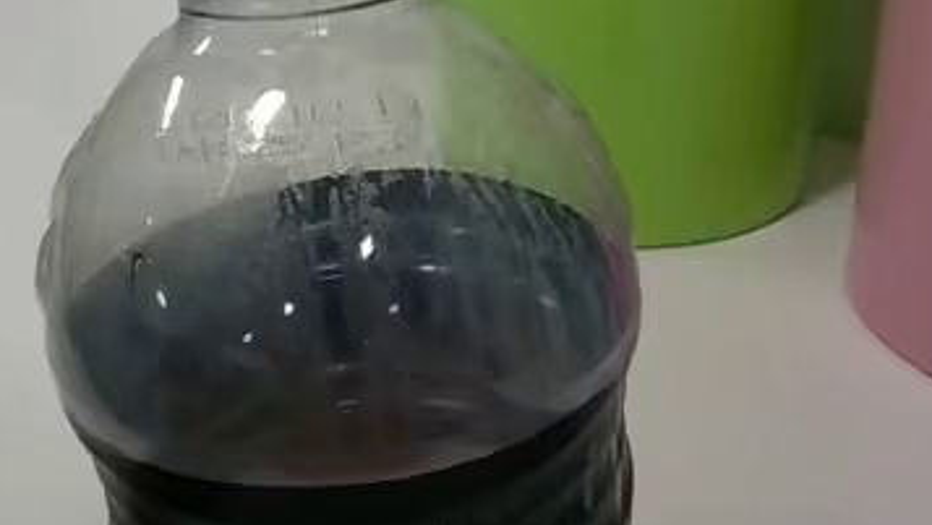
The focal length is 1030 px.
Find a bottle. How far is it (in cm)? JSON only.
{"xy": [345, 348], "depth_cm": 9.6}
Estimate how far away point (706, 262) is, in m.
0.368
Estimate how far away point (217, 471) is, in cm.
9.9
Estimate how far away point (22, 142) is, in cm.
51.1
